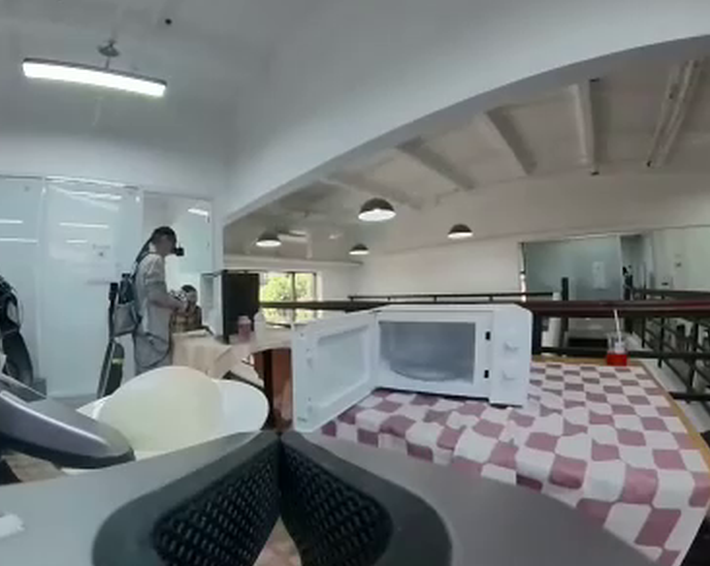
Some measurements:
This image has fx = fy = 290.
[request] How much farther from the viewer is the spot at pixel column 371, row 181 than the spot at pixel column 212, row 311? Measure in metres.
[reply] about 3.2 metres
[request] How much farther from the viewer is the spot at pixel column 49, row 351 than the spot at pixel column 187, row 429? Measure in metres.
[reply] about 1.8 metres
[request] How much farther from the viewer is the spot at pixel column 326, row 206 than the spot at pixel column 482, row 334? Measure in metres.
[reply] about 4.8 metres
[request] Give me the depth of the spot at pixel column 373, row 241. Measure in metres.
[reply] about 6.0 metres
